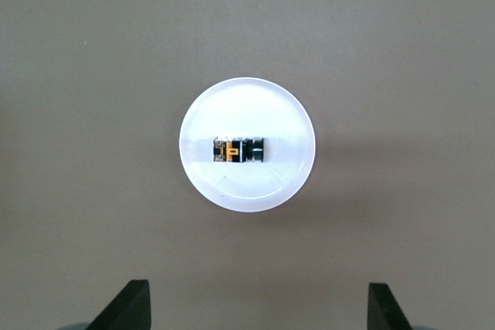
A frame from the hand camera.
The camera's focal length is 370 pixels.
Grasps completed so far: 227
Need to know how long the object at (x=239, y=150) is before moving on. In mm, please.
Lengthwise, the object at (x=239, y=150) comes in at around 67 millimetres.

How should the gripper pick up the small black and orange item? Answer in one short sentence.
Grip it gently by its sides and lift it straight up.

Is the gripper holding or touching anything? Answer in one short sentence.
No, the gripper is open and isn't holding or touching anything.

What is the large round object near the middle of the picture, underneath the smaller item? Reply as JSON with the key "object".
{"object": "white plate"}

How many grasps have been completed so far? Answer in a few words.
227 grasps

